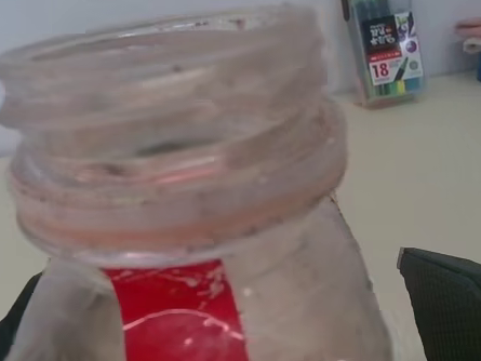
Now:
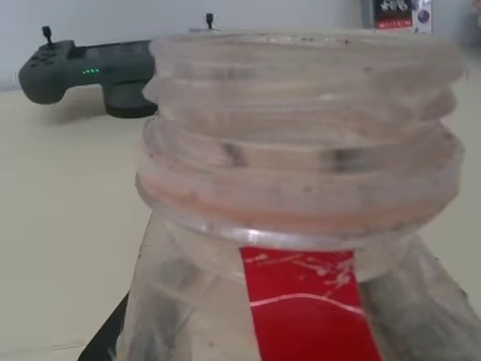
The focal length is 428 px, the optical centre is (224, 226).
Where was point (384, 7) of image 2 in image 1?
[373, 42]
